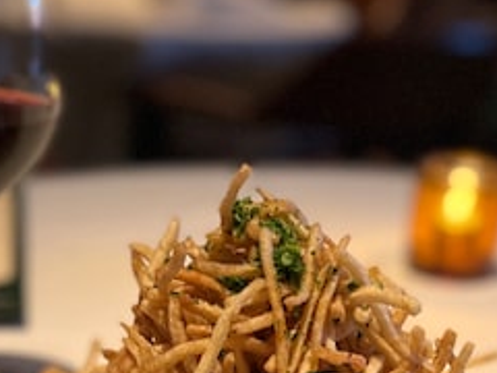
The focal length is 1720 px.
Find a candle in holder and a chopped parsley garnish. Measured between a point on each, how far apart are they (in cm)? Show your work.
Candle in holder: pixel (458, 212), depth: about 89.8 cm
Chopped parsley garnish: pixel (280, 239), depth: about 57.0 cm
Difference across the image: about 10.4 cm
Depth difference = 89.8 - 57.0 = 32.8 cm
Straight-line distance = sqrt(difference across the image^2 + depth difference^2) = sqrt(10.4^2 + 32.8^2) = 34.4 cm
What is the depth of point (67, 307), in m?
0.828
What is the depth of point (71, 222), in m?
0.967
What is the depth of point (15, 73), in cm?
70.8
